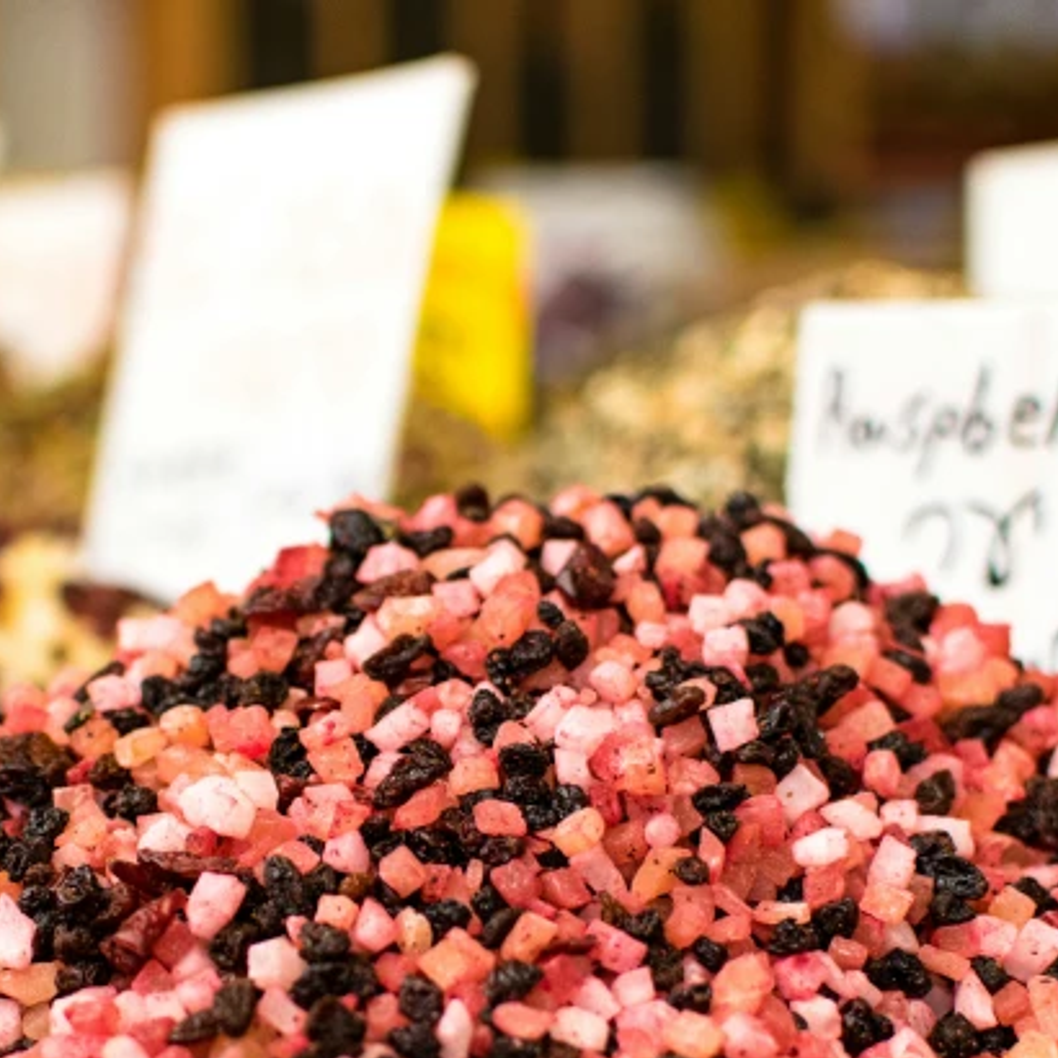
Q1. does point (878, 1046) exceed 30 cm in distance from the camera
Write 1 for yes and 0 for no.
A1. 1

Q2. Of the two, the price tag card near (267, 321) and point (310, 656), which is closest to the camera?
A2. Point (310, 656) is the nearer one.

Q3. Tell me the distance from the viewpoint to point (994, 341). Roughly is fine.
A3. 71 cm.

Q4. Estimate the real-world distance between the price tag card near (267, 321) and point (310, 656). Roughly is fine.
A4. roughly 26 cm

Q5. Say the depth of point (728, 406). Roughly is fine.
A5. 83 cm or so.

